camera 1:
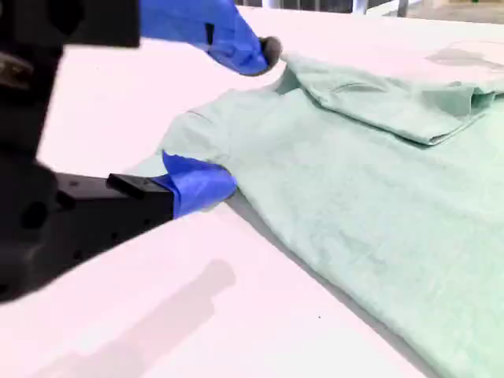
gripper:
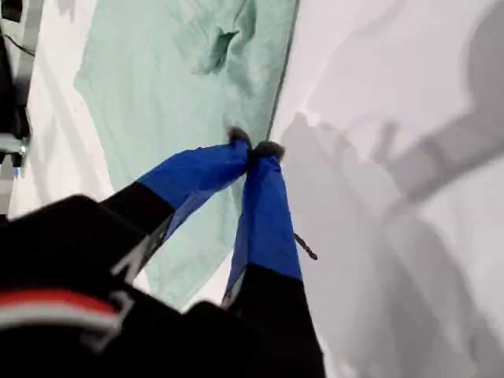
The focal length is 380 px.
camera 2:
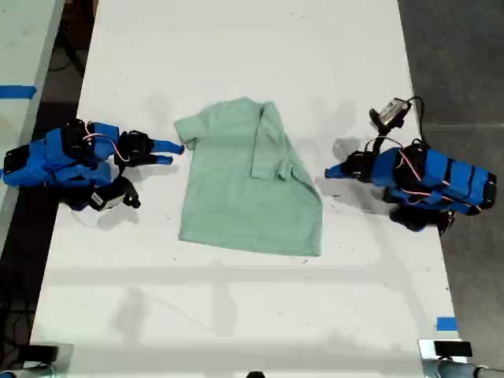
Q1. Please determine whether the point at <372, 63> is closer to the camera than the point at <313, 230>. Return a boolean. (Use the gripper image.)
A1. True

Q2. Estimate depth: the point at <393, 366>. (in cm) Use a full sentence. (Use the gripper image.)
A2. The camera's distance to the point at <393, 366> comes out to 14.9 cm.

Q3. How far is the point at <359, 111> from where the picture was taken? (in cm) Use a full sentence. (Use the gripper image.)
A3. The camera sees the point at <359, 111> at a depth of 15.4 cm.

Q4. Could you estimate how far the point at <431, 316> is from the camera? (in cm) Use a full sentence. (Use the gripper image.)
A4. The camera is separated from the point at <431, 316> by 13.7 cm.

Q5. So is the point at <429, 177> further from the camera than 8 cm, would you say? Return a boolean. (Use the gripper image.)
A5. True

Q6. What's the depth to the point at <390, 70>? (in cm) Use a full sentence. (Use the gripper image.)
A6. The point at <390, 70> lies at roughly 14.3 cm from the camera.

